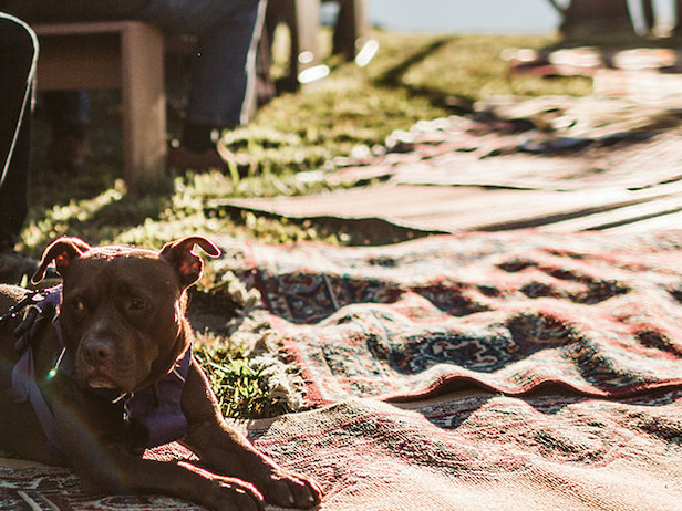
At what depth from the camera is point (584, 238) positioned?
479cm

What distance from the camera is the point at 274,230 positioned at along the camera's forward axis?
4991 mm

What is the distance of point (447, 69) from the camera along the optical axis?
36.3ft

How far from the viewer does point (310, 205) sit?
17.8 ft

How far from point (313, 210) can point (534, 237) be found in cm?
102

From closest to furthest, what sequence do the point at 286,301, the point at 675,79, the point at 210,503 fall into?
the point at 210,503 < the point at 286,301 < the point at 675,79

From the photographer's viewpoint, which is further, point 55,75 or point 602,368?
point 55,75

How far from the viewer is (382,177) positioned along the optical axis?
628cm

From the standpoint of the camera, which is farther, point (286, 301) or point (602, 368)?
point (286, 301)

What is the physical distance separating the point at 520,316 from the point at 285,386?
0.92 metres

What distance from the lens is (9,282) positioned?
13.7ft

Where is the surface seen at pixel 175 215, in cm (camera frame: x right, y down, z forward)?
(-76, -18, 518)

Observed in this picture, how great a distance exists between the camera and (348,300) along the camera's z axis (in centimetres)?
402

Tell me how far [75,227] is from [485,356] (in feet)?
7.09

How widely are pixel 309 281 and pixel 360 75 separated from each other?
691 centimetres

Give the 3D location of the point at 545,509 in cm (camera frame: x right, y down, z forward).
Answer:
(42, 53, 249)

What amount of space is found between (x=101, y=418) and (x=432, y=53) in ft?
34.6

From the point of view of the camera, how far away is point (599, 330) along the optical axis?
366 cm

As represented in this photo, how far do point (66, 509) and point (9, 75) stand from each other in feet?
6.25

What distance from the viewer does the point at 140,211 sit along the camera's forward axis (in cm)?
518

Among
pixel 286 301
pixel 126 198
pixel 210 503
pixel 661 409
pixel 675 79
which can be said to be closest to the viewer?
pixel 210 503

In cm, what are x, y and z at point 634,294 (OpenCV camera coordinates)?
(97, 13, 400)

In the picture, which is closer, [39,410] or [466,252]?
[39,410]
